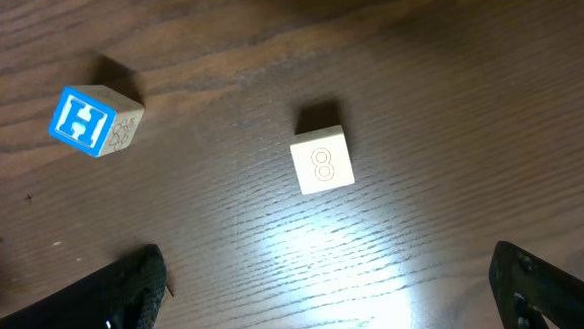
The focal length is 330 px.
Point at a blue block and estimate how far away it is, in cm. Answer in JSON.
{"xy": [84, 117], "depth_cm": 17.7}
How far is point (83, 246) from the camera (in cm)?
22.4
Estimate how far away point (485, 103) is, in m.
0.203
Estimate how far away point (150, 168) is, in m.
0.213
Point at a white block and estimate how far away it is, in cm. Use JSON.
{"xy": [318, 147], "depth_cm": 17.8}
